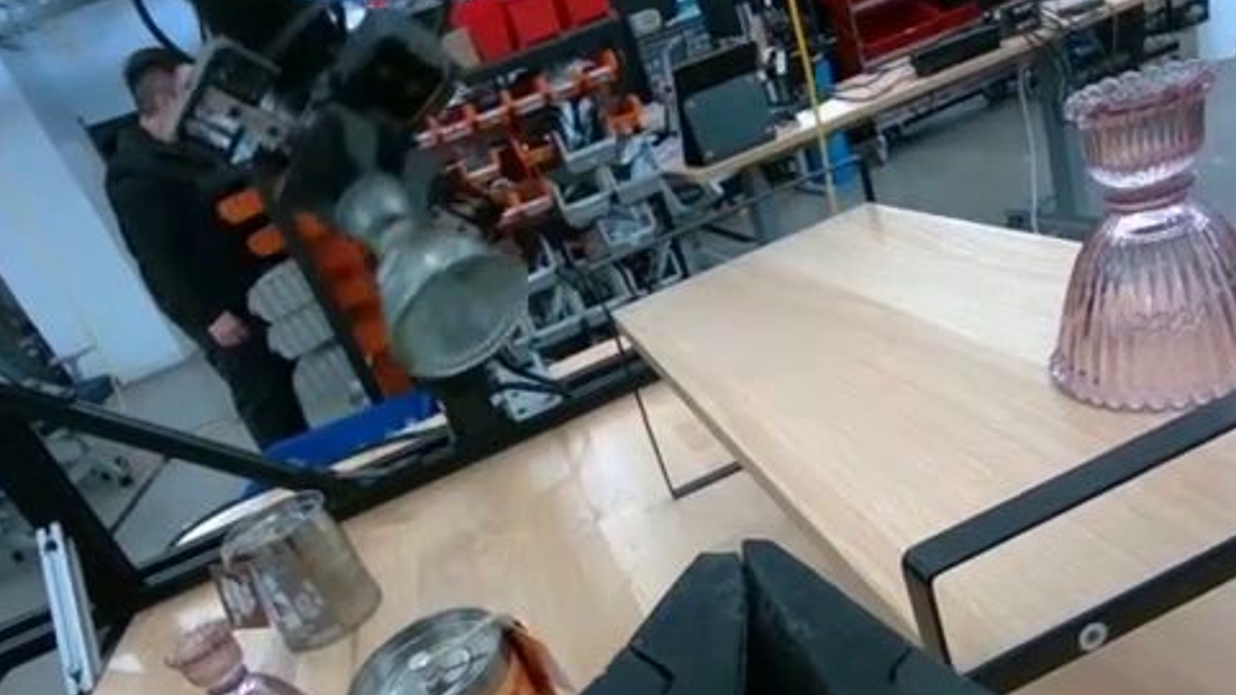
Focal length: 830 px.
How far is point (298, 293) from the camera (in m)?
2.75
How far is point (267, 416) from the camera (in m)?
2.95
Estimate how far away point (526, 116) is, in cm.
227.1
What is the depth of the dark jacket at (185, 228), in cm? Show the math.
Physical size ≈ 28.6 cm
Opposite edges: (132, 250), (217, 215)
Size in pixels = √((217 - 132)² + (250 - 215)²) = 92 px
Depth = focal length × physical size / size in pixels = 830 × 28.6 / 92 = 258.0 cm
